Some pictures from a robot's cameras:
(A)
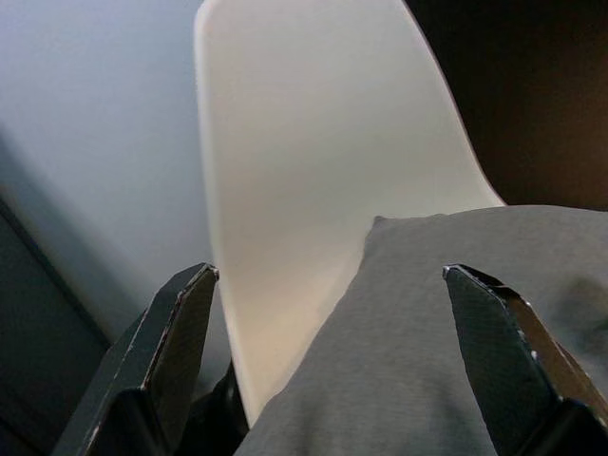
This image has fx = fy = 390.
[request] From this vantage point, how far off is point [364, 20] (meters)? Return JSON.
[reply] {"answer_m": 0.404}
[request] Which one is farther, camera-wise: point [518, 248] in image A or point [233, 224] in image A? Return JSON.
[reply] {"answer": "point [233, 224] in image A"}
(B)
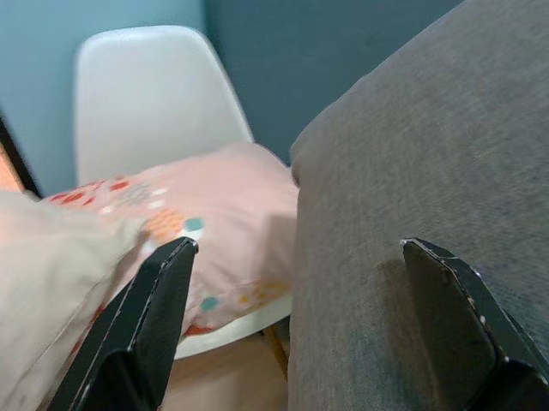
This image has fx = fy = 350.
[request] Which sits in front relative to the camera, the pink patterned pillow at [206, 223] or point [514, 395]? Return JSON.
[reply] {"answer": "point [514, 395]"}
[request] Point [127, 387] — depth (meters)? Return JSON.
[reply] {"answer_m": 0.071}
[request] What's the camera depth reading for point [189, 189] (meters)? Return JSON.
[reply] {"answer_m": 0.563}
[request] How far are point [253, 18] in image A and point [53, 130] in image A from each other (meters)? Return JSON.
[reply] {"answer_m": 0.279}
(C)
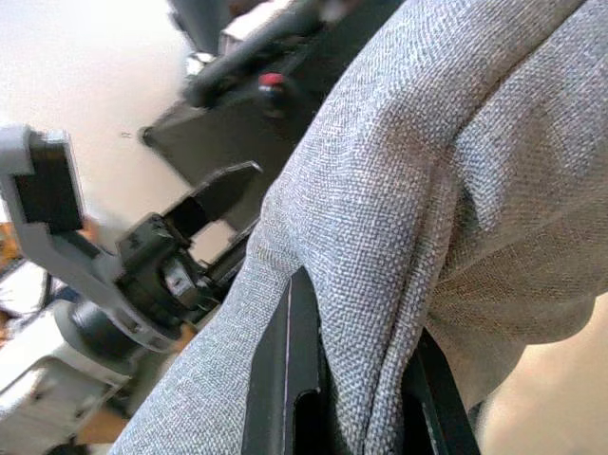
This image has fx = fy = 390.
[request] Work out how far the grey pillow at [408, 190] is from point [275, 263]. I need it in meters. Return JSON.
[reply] {"answer_m": 0.064}
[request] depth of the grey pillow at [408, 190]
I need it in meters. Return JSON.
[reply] {"answer_m": 0.066}
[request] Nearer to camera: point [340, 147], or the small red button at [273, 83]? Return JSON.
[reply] {"answer": "point [340, 147]"}
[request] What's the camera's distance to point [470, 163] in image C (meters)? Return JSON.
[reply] {"answer_m": 0.068}
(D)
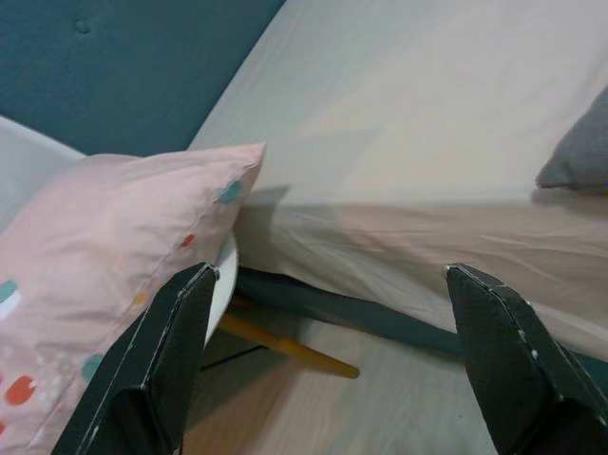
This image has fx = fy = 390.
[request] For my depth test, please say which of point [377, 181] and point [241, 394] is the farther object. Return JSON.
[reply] {"answer": "point [241, 394]"}
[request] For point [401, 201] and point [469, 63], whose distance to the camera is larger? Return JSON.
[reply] {"answer": "point [469, 63]"}
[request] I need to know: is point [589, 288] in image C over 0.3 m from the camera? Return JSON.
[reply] {"answer": false}
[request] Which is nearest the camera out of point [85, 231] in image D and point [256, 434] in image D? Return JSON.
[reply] {"answer": "point [85, 231] in image D"}
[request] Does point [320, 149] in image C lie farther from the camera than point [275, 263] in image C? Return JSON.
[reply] {"answer": false}
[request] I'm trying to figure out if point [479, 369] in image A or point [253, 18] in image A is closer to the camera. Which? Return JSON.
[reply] {"answer": "point [479, 369] in image A"}
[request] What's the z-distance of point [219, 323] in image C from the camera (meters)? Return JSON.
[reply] {"answer_m": 0.124}
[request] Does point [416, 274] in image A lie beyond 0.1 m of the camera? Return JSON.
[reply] {"answer": true}
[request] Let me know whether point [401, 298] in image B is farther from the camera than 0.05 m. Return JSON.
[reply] {"answer": true}
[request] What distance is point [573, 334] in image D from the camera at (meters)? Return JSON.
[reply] {"answer_m": 0.394}
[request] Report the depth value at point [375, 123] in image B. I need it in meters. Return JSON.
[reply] {"answer_m": 0.176}
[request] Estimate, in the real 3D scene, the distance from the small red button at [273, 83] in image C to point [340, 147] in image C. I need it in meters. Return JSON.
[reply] {"answer_m": 0.304}
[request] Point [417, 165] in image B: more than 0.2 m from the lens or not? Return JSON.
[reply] {"answer": false}
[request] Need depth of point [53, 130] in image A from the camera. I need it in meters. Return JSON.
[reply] {"answer_m": 0.462}
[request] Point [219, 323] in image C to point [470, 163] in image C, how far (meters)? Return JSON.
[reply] {"answer_m": 0.091}
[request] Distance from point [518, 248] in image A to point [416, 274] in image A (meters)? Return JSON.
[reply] {"answer_m": 0.075}
